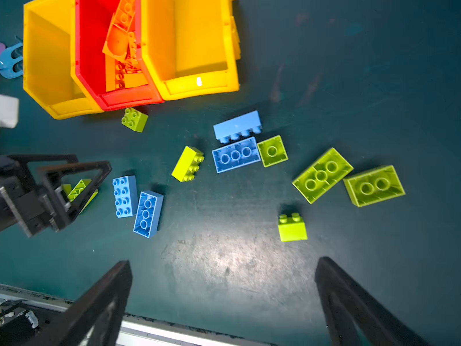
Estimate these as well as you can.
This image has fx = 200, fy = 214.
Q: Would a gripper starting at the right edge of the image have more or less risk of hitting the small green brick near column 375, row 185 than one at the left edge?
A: more
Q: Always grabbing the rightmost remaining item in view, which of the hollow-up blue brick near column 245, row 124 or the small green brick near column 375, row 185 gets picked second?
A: the hollow-up blue brick
